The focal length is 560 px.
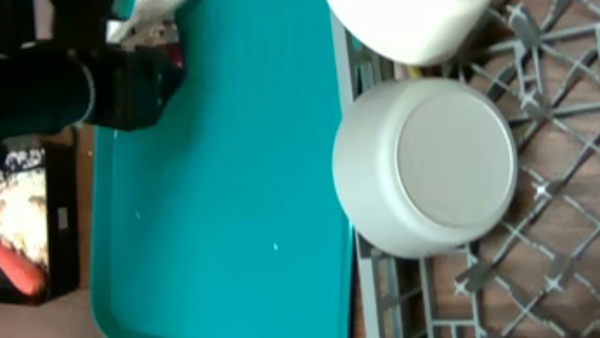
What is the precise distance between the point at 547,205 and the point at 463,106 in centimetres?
11.0

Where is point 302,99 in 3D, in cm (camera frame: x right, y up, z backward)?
(0.2, 6.0, -49.3)

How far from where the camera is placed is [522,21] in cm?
33.3

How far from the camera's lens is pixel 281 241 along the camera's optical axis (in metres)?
0.500

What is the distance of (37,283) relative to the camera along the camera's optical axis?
639mm

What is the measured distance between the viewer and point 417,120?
1.064ft

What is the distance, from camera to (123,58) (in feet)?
1.457

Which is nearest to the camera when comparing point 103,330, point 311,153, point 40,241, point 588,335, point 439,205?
point 439,205

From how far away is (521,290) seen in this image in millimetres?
395

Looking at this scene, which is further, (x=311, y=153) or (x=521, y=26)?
(x=311, y=153)

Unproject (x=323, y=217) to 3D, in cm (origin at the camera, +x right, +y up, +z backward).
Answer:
(2.0, -4.1, -48.0)

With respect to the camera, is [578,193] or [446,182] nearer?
[446,182]

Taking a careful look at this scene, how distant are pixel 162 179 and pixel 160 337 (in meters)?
0.160

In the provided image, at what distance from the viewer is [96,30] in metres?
0.440

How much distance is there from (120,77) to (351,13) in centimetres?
20.3

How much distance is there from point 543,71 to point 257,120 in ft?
0.805

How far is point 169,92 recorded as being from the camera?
53.3cm

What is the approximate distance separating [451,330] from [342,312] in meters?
0.093

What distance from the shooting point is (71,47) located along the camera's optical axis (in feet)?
1.423

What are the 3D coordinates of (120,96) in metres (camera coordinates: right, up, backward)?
(-0.142, 0.058, -0.449)

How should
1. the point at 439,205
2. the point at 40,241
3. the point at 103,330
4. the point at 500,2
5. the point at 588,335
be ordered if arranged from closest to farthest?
the point at 439,205, the point at 588,335, the point at 500,2, the point at 103,330, the point at 40,241

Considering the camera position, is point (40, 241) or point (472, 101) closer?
point (472, 101)

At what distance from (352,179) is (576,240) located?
169 millimetres
